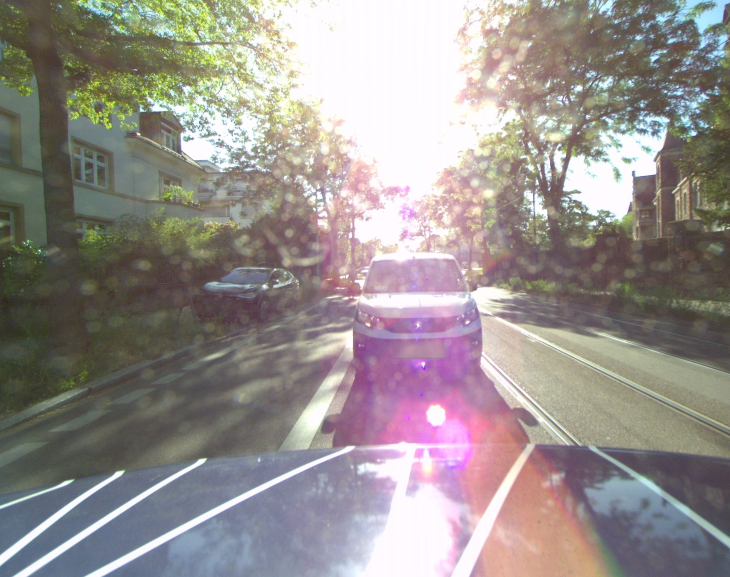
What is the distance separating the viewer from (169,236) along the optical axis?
18979mm

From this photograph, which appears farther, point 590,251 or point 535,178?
point 590,251

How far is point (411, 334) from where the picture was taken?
425 centimetres

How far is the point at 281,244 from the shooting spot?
91.5 ft

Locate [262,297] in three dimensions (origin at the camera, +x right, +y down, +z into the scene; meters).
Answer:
(-2.90, 0.24, 10.91)

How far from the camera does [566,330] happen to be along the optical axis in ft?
27.2

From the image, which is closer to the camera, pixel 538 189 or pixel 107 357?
pixel 107 357

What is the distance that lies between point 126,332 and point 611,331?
10.3 metres

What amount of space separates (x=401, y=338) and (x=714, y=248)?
1242 centimetres

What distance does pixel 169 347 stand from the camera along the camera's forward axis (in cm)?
783

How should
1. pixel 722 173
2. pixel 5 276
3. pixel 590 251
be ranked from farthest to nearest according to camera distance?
pixel 590 251, pixel 722 173, pixel 5 276

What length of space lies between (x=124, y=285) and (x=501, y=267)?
30277 mm

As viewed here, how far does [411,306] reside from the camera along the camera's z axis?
188 inches

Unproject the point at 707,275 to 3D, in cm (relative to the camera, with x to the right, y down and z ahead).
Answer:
(1145, -42, 1017)

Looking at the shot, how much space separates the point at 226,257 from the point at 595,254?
23.6m

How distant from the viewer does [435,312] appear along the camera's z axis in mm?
4550

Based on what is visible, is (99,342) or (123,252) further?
(123,252)

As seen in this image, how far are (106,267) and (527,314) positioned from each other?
41.6ft

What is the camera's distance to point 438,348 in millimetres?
4146

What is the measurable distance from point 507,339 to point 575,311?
5.47 meters

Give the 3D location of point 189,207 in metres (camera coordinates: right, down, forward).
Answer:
(-9.85, -4.75, 21.72)

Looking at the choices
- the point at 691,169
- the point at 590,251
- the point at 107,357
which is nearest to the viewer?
the point at 107,357

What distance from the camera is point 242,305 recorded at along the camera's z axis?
10295mm
